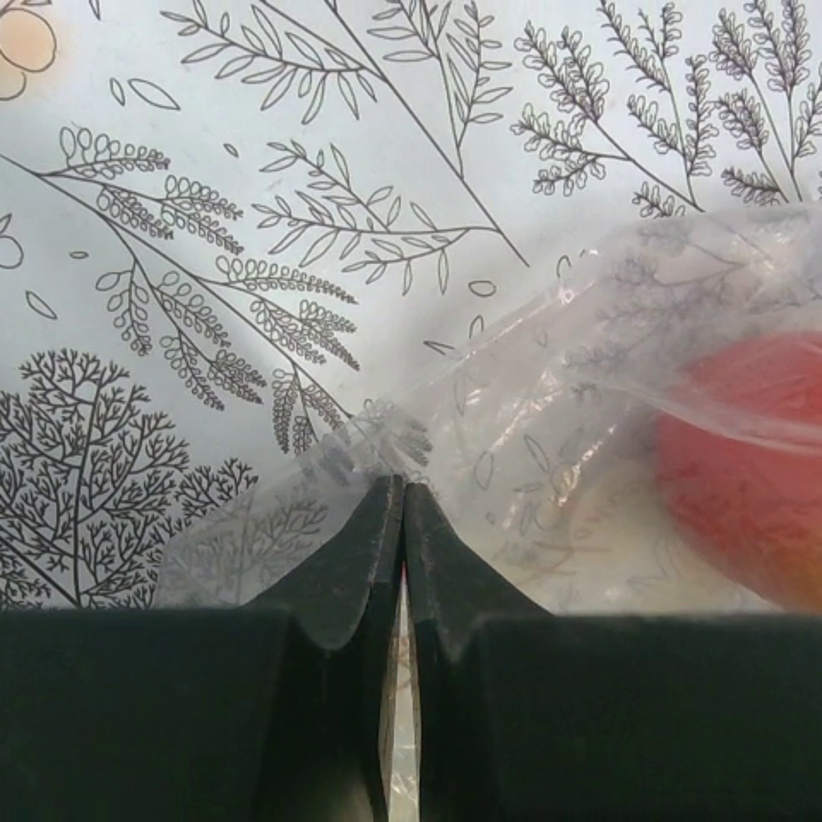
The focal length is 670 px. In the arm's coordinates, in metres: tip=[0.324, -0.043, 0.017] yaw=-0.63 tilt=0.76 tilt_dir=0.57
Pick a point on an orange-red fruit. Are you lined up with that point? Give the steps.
Orange-red fruit: at (816, 446)
Where the gripper would land if lowered vertically: (397, 494)
Error right in the image ≈ 0.071 m
Error up in the image ≈ 0.016 m
Image right, in the arm's axes = (cos(yaw), sin(yaw)) = (cos(-0.63), sin(-0.63)) = (0.808, -0.589)
Image up, in the arm's axes = (-sin(yaw), cos(yaw)) = (0.589, 0.808)
Move = error right × image right + error up × image up = 0.071 × (0.808, -0.589) + 0.016 × (0.589, 0.808) = (0.067, -0.029) m
Goal = tip + move = (0.324, -0.043) + (0.067, -0.029) = (0.391, -0.072) m
Distance to move = √(0.067² + (-0.029)²) = 0.073 m
Lined up (within 0.02 m)? 0.073 ≥ 0.02, so no
